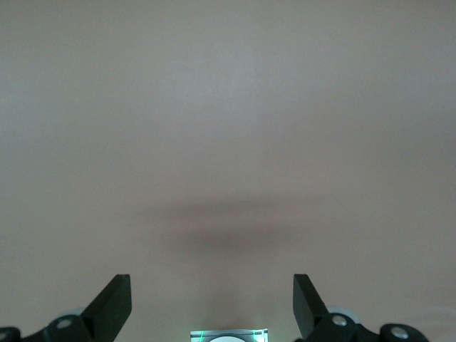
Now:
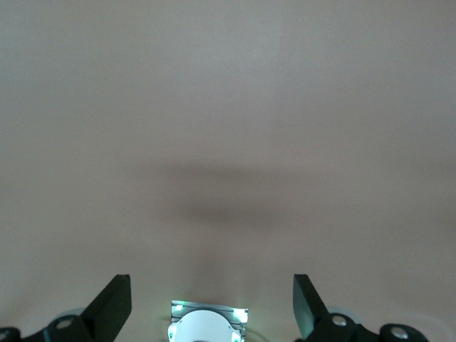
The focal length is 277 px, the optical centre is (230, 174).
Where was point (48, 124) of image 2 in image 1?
[53, 175]
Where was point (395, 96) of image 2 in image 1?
[367, 102]
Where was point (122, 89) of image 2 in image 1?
[118, 133]
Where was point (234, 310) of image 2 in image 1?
[253, 332]
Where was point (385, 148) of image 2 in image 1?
[368, 150]
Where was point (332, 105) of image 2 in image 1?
[312, 119]
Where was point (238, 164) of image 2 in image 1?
[234, 186]
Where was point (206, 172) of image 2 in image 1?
[205, 198]
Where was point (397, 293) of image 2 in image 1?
[410, 290]
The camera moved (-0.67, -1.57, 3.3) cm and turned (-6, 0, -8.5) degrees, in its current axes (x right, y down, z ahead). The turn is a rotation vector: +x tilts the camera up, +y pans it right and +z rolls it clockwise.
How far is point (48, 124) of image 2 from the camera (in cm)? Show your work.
Same point in image 1: (53, 175)
Lens distortion: small
Corrected for the turn = (53, 175) rotated by (6, 0, 8.5) degrees = (55, 119)
Parallax in x = 55 - 48 = 7 px, too small to triangulate
Depth by eye ≈ 57.7 cm
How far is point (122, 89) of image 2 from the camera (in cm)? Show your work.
Same point in image 1: (118, 133)
Lens distortion: small
Corrected for the turn = (118, 133) rotated by (6, 0, 8.5) degrees = (125, 86)
Parallax in x = 125 - 122 = 3 px, too small to triangulate
Depth by eye ≈ 55.2 cm
